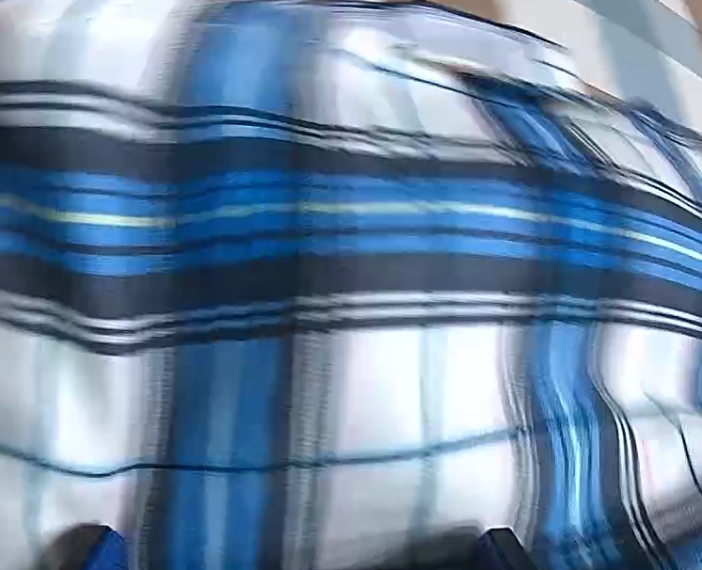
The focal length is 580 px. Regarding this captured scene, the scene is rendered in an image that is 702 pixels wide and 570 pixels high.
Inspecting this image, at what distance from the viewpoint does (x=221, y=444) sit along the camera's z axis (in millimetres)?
103

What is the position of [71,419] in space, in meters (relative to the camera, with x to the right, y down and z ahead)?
(-0.050, 0.023, 0.094)

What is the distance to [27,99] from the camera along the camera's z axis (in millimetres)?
103

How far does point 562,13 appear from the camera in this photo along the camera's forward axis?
210 mm

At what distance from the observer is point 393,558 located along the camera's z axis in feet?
0.36

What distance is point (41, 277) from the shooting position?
0.322 feet

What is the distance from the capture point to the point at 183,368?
0.10m

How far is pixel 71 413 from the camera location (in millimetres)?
95

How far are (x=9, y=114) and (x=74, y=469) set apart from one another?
0.07 meters

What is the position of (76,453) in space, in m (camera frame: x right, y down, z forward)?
(-0.049, 0.029, 0.093)

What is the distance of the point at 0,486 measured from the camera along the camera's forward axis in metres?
0.09

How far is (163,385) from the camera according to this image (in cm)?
10.2

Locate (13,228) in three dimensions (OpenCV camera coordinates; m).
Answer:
(-0.064, -0.013, 0.099)

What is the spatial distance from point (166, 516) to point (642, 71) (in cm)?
25.1

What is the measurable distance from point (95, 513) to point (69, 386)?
2.4 cm
